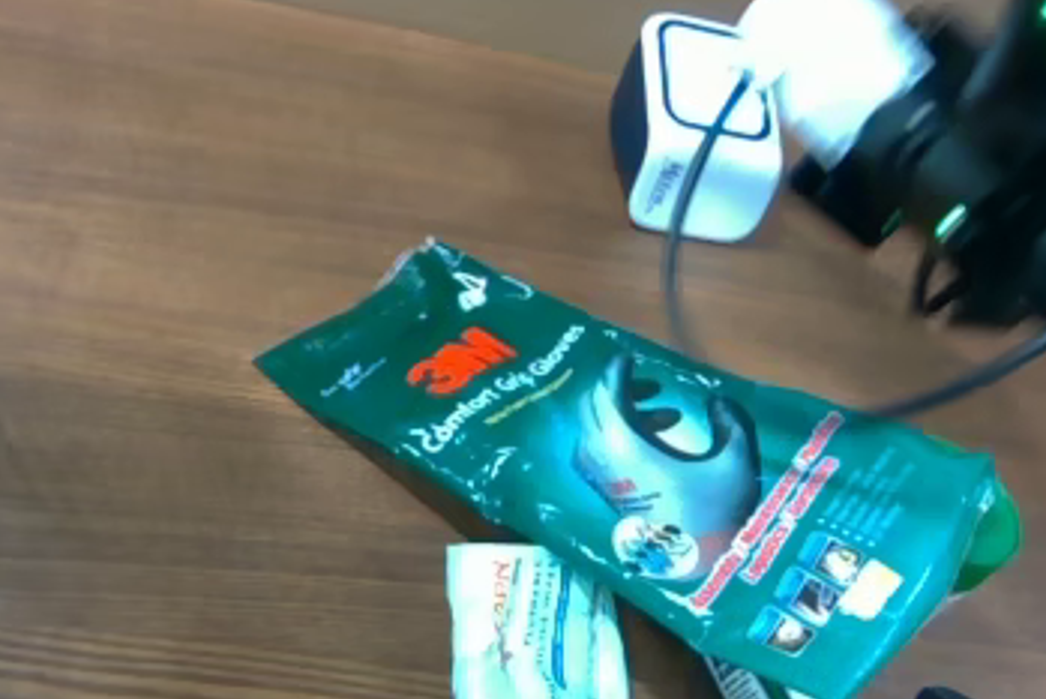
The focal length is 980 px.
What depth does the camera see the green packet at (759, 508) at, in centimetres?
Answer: 37.4
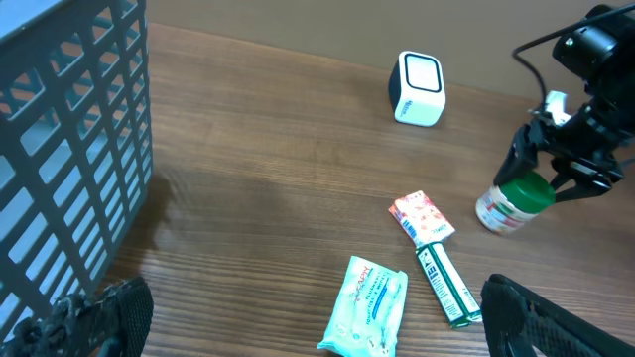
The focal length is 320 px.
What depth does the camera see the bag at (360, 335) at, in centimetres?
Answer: 30.7
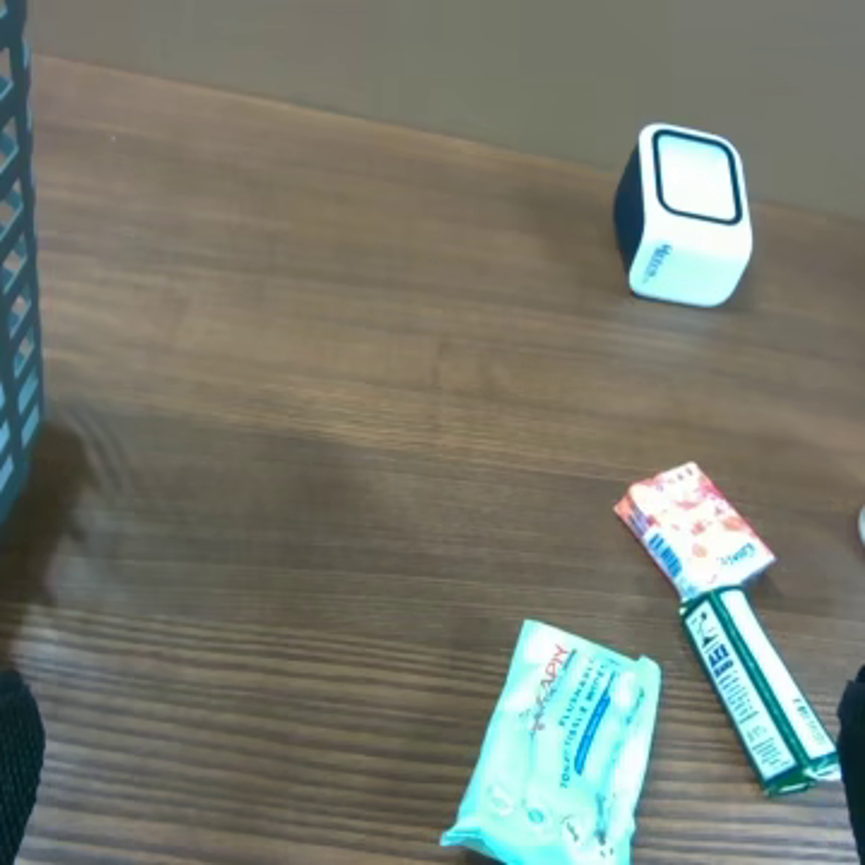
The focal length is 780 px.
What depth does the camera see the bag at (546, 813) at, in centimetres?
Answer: 30.7
